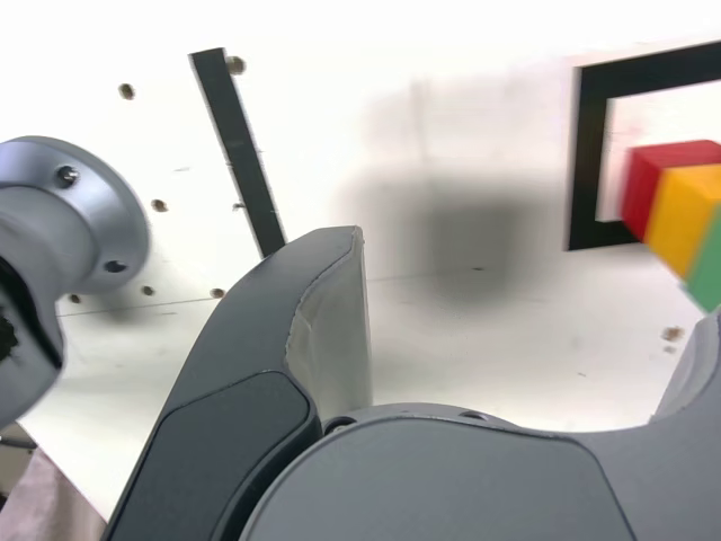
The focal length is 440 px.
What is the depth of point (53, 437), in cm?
41.4
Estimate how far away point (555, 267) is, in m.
0.278
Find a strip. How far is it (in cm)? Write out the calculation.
Pixel: (239, 145)
Edge pixels: (225, 156), (255, 145)
Apparent size = sqrt((255 - 225)**2 + (156 - 145)**2) = 32 px
Actual size ~ 1.9 cm
Distance = focal length * actual size / apparent size = 440 * 1.9 / 32 = 26.1 cm
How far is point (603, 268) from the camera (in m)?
0.276
